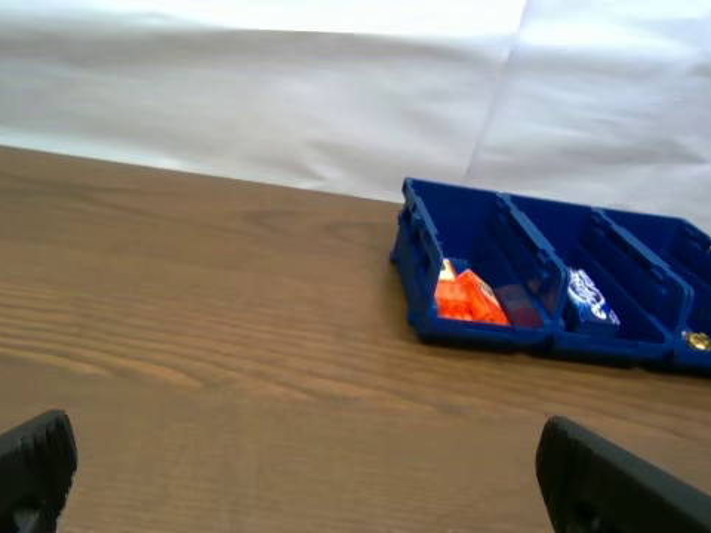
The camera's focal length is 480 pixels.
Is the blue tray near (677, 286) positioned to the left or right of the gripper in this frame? Right.
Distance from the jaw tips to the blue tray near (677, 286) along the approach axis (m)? Approx. 0.266 m.
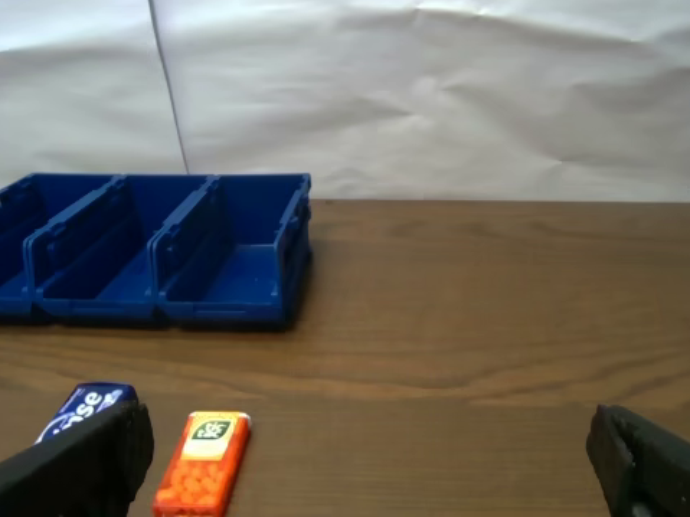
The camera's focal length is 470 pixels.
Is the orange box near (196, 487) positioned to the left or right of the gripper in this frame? Left.
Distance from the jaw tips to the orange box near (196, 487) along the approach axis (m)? Approx. 0.087 m.
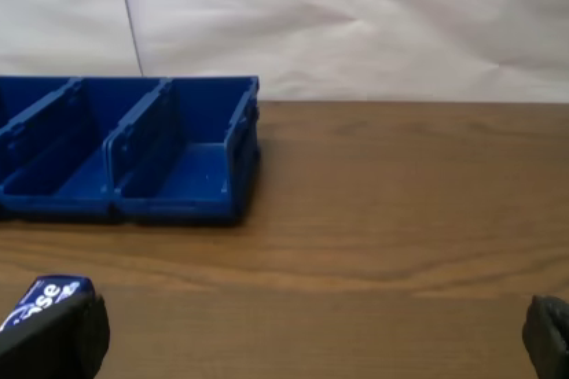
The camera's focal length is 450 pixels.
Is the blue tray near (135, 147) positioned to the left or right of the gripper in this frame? Left.
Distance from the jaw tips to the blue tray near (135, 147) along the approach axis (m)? Approx. 0.267 m.
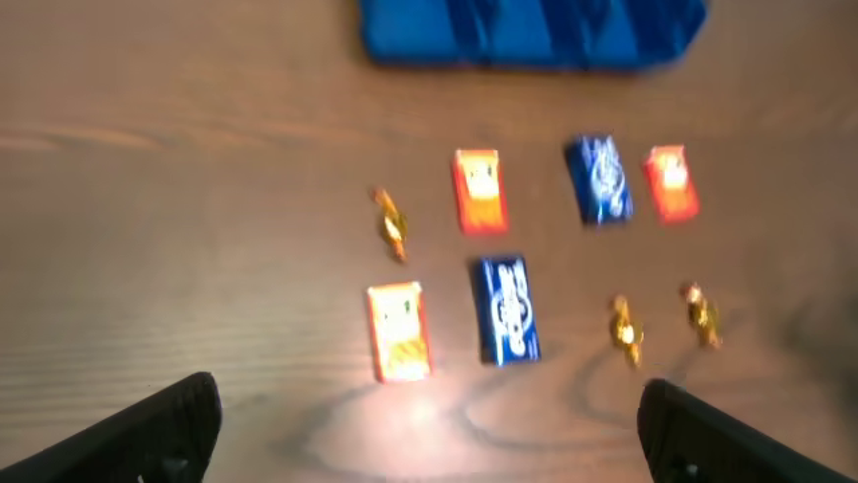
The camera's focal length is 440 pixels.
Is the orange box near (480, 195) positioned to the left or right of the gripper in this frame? Right.
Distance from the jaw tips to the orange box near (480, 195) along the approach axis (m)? Approx. 0.271 m.
